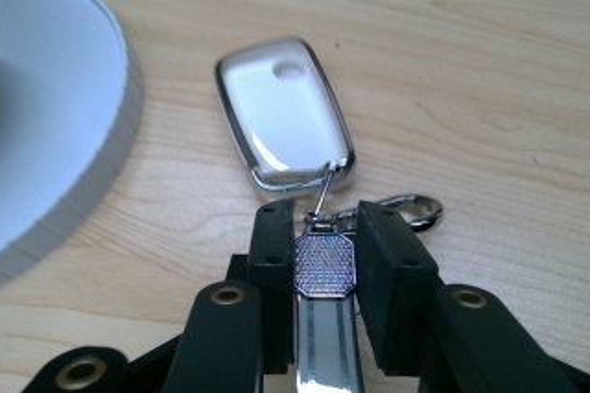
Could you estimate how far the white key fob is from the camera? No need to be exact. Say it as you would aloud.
Six inches.
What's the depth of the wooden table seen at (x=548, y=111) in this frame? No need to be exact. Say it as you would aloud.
Six inches.
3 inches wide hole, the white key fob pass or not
Yes.
